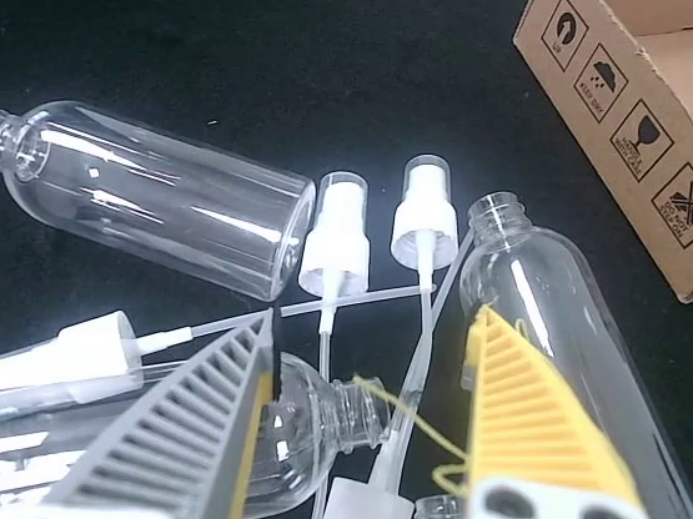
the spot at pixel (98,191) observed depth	18cm
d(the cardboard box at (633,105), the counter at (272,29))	17cm
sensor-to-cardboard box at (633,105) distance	22cm
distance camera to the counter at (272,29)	28cm
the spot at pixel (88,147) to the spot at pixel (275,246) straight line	7cm
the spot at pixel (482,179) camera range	24cm
